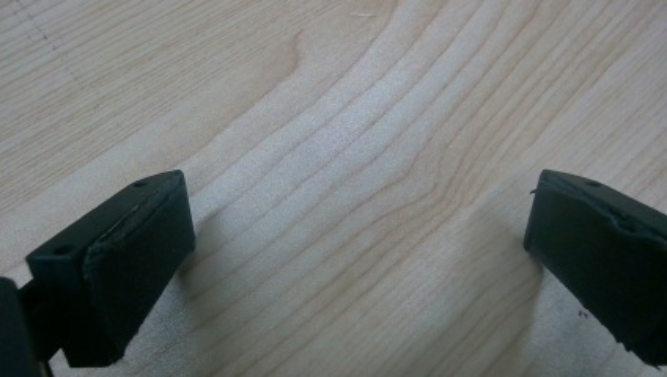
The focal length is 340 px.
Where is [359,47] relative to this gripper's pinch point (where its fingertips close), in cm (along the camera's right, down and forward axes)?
(-0.1, -5.3, 1.1)

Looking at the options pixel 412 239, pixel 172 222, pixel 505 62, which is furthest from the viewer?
pixel 505 62

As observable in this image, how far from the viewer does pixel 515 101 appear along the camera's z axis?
114 millimetres

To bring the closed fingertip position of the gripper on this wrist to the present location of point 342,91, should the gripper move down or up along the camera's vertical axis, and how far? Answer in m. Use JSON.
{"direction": "up", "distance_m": 0.035}

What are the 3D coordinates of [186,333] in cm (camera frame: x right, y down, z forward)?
(-3.8, 3.8, 8.8)

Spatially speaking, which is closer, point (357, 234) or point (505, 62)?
point (357, 234)

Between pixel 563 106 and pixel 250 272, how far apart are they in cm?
11.4

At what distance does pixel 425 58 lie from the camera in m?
0.121

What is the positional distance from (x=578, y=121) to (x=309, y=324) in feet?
0.350

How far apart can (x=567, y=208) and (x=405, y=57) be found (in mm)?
76

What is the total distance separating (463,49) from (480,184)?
5.3 centimetres

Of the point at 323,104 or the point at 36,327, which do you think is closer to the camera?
the point at 36,327

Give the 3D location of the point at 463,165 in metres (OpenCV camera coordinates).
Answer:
(0.040, -0.007, 0.106)

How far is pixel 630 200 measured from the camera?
6.5 cm

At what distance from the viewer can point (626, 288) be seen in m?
0.060

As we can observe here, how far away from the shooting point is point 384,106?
11.3cm

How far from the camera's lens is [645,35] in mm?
125

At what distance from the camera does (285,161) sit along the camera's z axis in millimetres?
106

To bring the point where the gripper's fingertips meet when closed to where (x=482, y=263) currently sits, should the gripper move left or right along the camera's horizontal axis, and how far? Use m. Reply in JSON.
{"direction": "right", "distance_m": 0.031}

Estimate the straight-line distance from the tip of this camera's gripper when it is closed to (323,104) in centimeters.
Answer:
3.3

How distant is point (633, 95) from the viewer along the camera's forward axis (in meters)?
0.116

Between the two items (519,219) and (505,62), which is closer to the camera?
(519,219)

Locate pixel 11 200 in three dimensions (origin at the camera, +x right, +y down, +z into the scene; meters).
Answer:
(-0.095, 0.003, 0.100)

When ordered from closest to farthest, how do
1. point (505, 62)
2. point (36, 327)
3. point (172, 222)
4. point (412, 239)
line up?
point (36, 327) → point (172, 222) → point (412, 239) → point (505, 62)

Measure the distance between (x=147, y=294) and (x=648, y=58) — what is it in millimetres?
173

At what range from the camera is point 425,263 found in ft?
0.311

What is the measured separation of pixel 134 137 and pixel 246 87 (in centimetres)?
3.9
